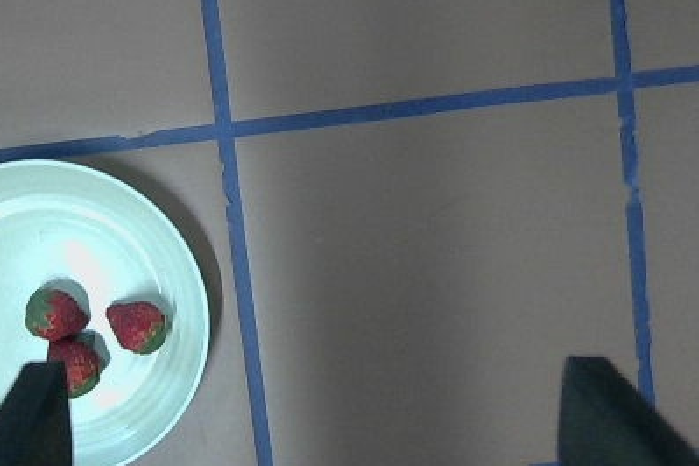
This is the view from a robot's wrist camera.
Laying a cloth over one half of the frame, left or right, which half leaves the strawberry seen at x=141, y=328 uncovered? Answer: Right
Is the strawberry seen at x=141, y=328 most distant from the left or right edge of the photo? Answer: Right
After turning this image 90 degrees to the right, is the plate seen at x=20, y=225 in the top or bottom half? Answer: Top
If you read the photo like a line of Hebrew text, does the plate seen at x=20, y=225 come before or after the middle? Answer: After
